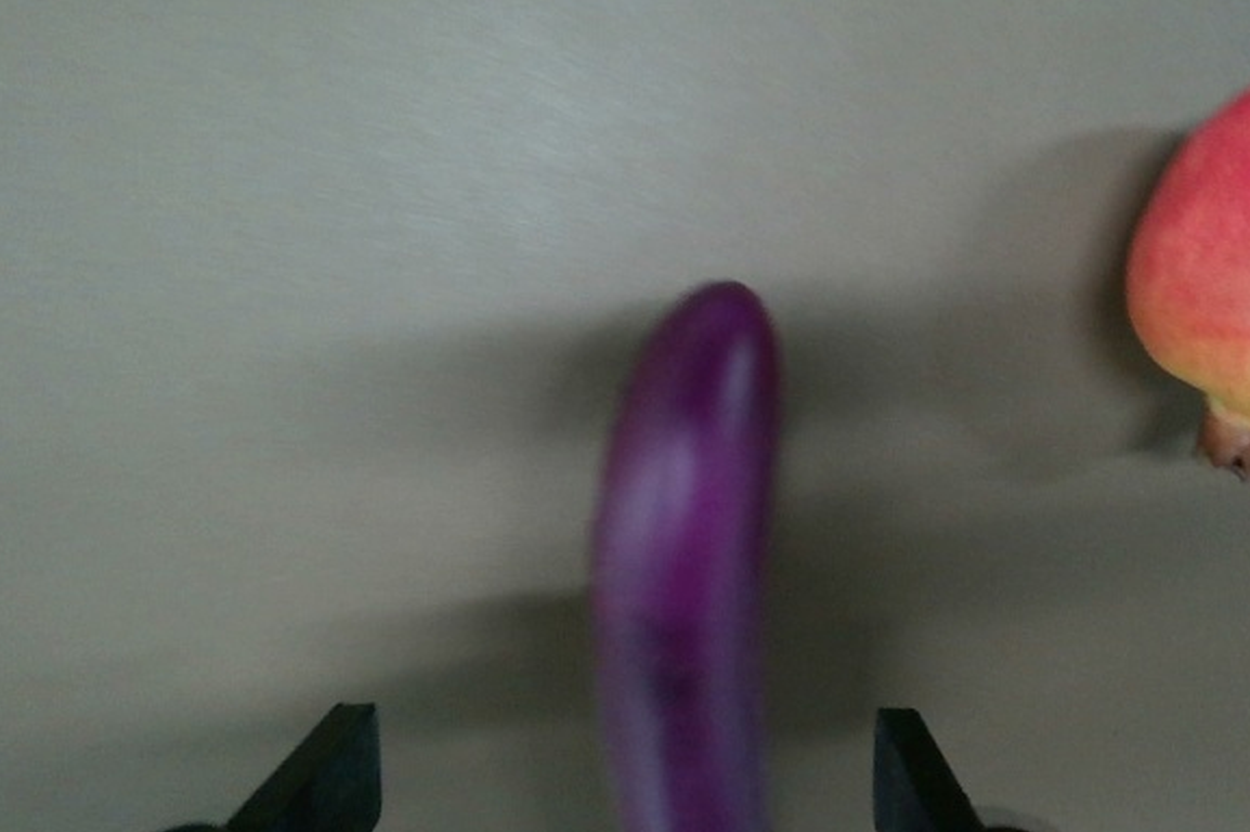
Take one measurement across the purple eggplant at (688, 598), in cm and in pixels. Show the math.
Physical size ≈ 3.8 cm
Opposite edges: (594, 598), (761, 599)
Apparent size = sqrt((761 - 594)^2 + (599 - 598)^2) = 167 px
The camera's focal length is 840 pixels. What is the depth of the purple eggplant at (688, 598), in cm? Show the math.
Depth = focal length * physical size / apparent size = 840 * 3.8 / 167 = 19.1 cm
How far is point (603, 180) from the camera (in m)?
0.202
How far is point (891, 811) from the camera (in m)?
0.135
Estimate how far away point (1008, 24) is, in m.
0.201
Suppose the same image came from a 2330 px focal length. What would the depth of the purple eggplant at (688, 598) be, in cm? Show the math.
Depth = focal length * physical size / apparent size = 2330 * 3.8 / 167 = 53.0 cm
